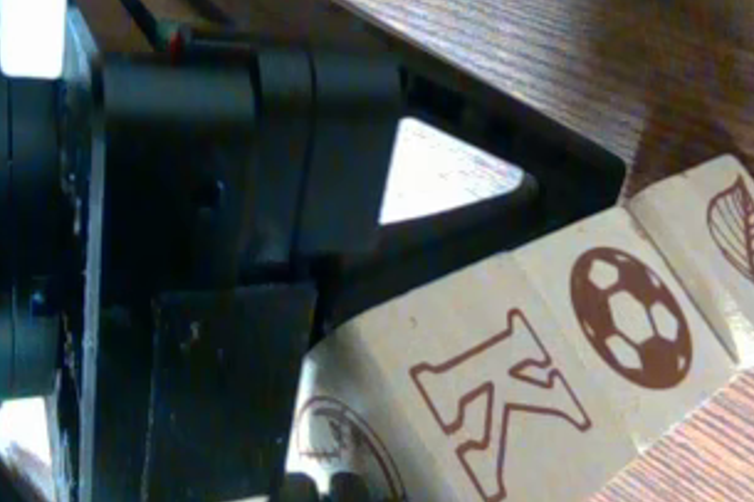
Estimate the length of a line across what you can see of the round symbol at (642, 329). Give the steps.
Real span ≈ 2.3 cm
Opposite edges: (575, 262), (685, 372)
Apparent span = sqrt((685 - 575)^2 + (372 - 262)^2) = 156 px
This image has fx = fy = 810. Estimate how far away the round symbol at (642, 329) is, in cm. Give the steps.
Distance from the camera = focal length * real span / apparent span = 810 * 2.3 / 156 = 11.9 cm
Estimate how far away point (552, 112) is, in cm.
16.6
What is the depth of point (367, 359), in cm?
9.8
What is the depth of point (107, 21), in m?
0.08
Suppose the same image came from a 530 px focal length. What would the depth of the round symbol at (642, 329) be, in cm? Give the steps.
Distance from the camera = focal length * real span / apparent span = 530 * 2.3 / 156 = 7.8 cm
